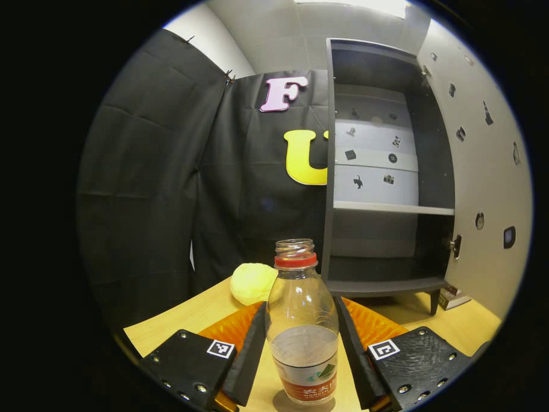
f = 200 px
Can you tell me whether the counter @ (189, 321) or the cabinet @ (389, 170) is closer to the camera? the counter
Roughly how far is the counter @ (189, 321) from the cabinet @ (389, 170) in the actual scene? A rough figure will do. 0.83 m
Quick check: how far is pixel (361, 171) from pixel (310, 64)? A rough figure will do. 2.55 m
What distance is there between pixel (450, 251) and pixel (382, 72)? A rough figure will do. 0.74 m
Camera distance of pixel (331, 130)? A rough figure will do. 0.40 m
